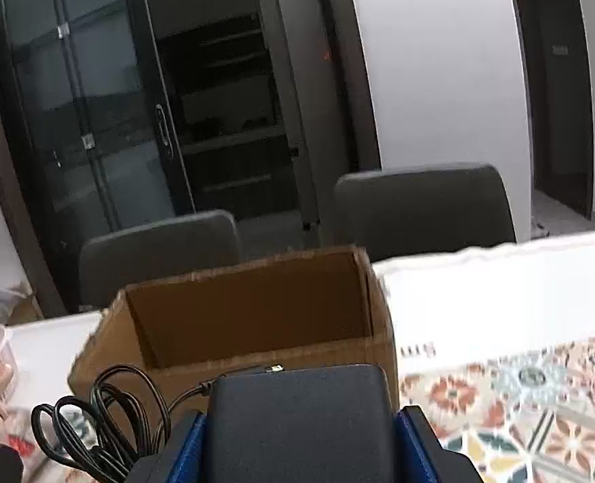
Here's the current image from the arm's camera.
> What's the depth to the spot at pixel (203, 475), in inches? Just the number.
3.6
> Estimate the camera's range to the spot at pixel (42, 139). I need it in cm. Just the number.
152.1
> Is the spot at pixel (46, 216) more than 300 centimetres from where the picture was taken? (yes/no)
no
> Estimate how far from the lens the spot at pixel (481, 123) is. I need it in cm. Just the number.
138.3
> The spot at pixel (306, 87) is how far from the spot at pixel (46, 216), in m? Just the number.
1.231
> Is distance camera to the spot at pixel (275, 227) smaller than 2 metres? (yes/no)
no
